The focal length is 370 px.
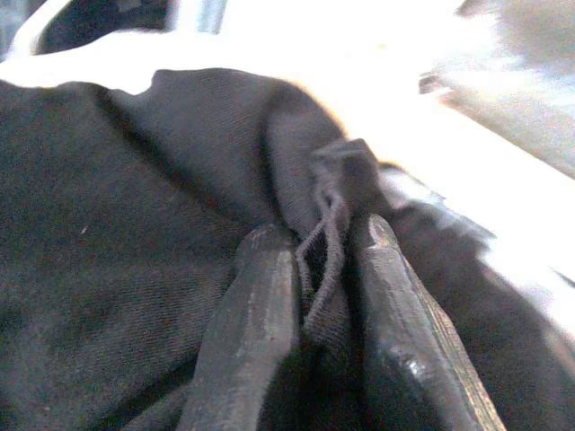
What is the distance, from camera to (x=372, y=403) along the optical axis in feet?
0.189

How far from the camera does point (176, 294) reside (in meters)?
0.086

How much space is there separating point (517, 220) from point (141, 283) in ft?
1.091

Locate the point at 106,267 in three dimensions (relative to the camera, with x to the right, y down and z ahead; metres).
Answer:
(-0.042, 0.014, 0.086)

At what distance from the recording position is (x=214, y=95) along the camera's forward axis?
10.2 cm

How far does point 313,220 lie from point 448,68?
0.298m

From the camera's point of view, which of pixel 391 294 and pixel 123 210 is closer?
pixel 391 294

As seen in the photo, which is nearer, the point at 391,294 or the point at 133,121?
the point at 391,294

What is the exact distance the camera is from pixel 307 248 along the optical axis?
0.072 metres

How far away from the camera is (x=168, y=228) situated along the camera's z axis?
3.58 inches

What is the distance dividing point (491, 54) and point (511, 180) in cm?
10.8

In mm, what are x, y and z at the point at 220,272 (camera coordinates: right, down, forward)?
(-16, 16, 91)

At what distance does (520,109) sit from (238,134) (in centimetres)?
28.8

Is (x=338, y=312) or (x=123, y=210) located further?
(x=123, y=210)

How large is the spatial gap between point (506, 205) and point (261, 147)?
29.9 centimetres

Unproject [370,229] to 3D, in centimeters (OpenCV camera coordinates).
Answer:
(1.9, 0.5, 7.8)

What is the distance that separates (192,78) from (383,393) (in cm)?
9.4

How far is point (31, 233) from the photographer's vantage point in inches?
3.47

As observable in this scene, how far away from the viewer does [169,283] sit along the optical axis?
0.283ft

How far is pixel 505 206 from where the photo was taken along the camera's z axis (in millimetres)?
318

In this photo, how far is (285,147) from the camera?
96mm
